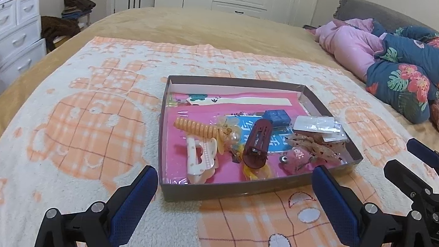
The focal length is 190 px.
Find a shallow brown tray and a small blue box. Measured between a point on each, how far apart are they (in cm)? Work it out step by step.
Shallow brown tray: at (332, 117), depth ~ 30.6 cm
Small blue box: at (276, 117), depth ~ 31.6 cm
Offset across the image ~ 10.4 cm
Depth offset = 31.6 - 30.6 = 1.0 cm
Straight-line distance = sqrt(offset across the image**2 + depth offset**2) = sqrt(10.4**2 + 1.0**2) = 10.4 cm
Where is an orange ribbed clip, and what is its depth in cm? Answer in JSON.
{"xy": [196, 128], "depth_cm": 23.8}
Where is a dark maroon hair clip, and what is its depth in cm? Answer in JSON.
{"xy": [258, 147], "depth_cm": 24.4}
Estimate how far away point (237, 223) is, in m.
0.183
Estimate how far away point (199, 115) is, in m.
0.317
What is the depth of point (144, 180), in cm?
8.8
